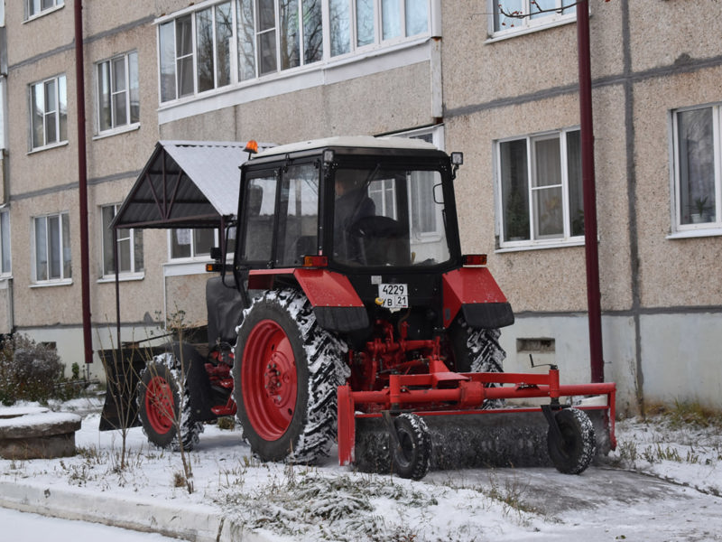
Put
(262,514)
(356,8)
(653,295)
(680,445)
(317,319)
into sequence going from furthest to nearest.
(356,8) > (653,295) > (680,445) > (317,319) > (262,514)

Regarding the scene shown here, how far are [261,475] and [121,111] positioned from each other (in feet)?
51.1

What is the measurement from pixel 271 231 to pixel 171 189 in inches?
261

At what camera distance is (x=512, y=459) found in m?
8.81

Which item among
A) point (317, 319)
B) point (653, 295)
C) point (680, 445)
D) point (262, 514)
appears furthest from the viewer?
point (653, 295)

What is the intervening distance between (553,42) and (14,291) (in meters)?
15.7

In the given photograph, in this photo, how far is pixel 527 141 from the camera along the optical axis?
14855 mm

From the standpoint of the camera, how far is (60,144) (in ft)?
80.1

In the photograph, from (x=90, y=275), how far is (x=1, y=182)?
14.0ft

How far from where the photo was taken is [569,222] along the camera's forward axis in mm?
14389

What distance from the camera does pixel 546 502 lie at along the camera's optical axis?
7373mm

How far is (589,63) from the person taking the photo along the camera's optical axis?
45.1 ft

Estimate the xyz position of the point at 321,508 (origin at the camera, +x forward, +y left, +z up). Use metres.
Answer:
(6.85, 0.23, -1.37)

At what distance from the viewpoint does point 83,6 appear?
23.8 metres

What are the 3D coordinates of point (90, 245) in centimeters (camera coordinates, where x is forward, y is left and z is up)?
(2353, 538, 51)

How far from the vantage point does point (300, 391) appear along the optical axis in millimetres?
8927

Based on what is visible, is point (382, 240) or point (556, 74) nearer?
point (382, 240)

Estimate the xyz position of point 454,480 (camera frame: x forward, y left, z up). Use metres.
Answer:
(8.07, -0.64, -1.42)

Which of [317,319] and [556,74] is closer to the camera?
[317,319]

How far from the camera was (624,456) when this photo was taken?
30.4 ft

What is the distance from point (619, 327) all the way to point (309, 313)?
5.61 m

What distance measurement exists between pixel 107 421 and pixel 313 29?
853 centimetres
